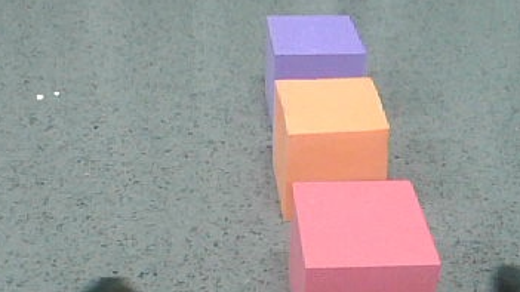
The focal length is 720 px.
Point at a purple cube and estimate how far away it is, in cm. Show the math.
Pixel: (308, 46)
Opposite edges: (267, 67), (366, 67)
Size in the image = 366 - 267 = 99 px
Physical size ~ 6.6 cm
Depth = focal length * physical size / size in the image = 720 * 6.6 / 99 = 48.0 cm
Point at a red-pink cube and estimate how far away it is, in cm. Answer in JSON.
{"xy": [365, 269], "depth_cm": 31.0}
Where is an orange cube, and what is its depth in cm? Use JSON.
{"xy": [332, 128], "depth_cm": 39.5}
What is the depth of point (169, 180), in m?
0.450
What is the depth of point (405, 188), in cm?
35.5
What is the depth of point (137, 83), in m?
0.544
